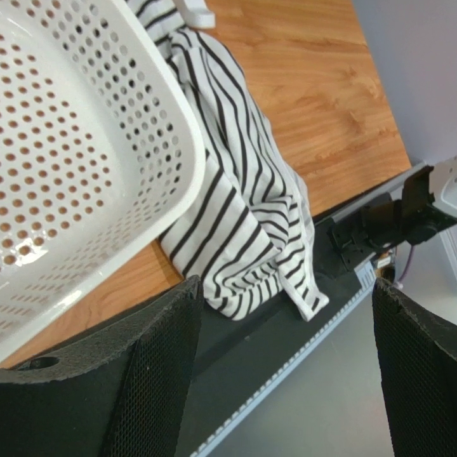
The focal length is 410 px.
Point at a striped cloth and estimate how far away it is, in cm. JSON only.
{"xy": [239, 242], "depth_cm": 37.8}
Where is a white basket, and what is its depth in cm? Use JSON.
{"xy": [42, 146], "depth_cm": 33.3}
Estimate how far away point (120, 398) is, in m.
0.077
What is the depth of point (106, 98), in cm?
36.4
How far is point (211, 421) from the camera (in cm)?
39.0
